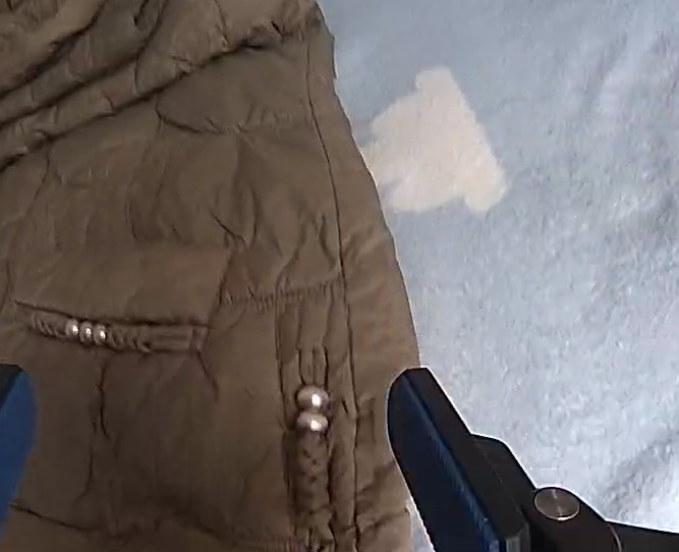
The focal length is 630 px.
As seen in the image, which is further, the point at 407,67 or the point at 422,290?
the point at 407,67

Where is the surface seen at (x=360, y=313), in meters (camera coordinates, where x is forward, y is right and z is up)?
(0.239, 0.008, -0.014)

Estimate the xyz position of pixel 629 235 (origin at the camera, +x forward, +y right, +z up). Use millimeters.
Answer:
(246, 125, 14)

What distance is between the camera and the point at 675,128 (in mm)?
261

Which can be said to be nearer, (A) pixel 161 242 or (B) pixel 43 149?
(A) pixel 161 242

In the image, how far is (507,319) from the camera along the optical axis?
0.822ft

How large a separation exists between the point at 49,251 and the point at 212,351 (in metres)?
0.138

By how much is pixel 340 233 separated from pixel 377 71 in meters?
0.144

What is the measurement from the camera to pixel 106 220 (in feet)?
1.034

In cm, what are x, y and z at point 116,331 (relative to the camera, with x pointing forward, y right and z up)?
(27.2, -10.1, -2.7)

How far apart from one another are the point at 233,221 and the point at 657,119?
21.0cm

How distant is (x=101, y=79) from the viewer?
39.0cm

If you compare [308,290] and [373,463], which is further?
[308,290]

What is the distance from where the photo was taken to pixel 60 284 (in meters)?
0.299

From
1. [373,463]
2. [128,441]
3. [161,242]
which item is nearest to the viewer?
[373,463]

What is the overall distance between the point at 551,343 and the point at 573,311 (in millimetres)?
16

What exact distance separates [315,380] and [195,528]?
7.4 cm

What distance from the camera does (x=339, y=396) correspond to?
22.6cm

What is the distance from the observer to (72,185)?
1.150 ft

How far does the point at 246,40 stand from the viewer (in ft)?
1.214

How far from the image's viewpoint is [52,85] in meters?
0.387

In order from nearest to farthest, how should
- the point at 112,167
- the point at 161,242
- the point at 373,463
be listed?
1. the point at 373,463
2. the point at 161,242
3. the point at 112,167

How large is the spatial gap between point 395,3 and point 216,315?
0.845 feet
